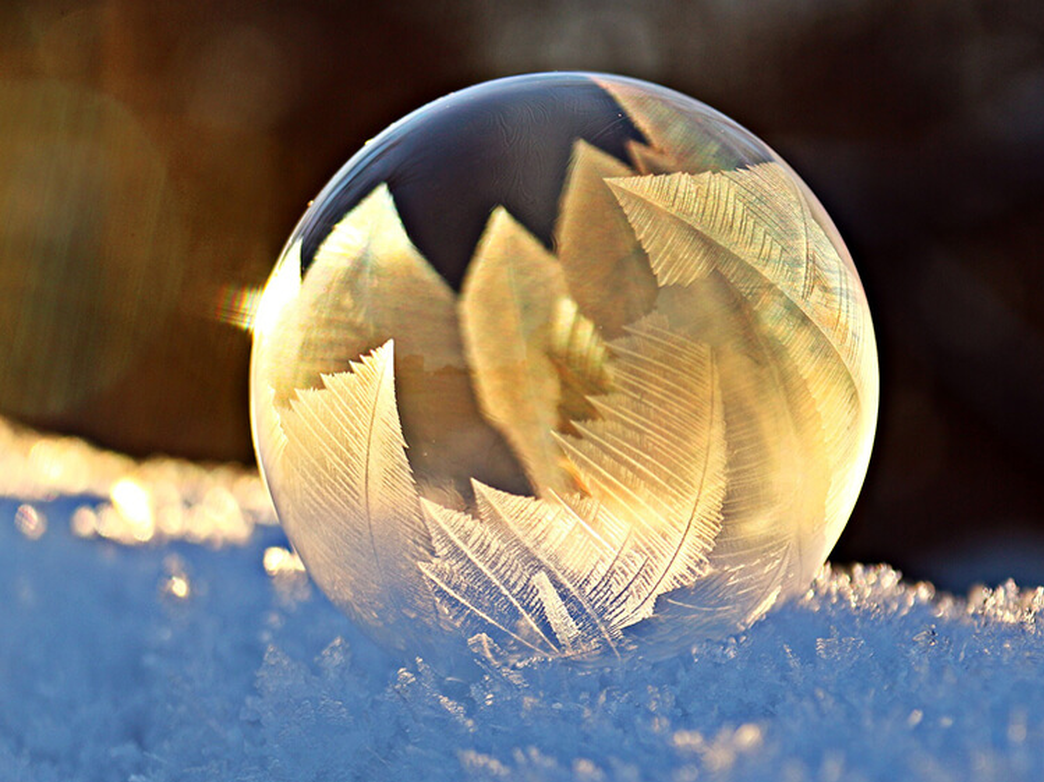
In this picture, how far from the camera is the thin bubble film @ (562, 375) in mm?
About 130 mm

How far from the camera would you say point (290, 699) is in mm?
About 142 mm

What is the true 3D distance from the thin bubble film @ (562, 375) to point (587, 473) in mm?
About 8 mm

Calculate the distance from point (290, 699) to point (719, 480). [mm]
About 41 mm

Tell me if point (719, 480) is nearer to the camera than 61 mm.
No

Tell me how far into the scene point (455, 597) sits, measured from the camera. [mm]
About 137 mm

